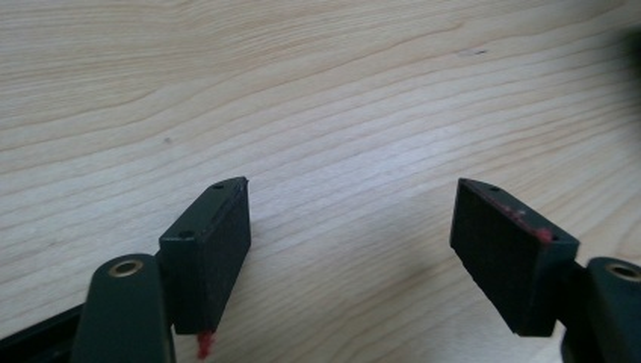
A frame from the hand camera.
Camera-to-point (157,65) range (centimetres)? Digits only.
13.6
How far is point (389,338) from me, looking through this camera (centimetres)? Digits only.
10.0
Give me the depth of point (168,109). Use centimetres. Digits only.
12.8
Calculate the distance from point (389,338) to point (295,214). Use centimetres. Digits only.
5.0
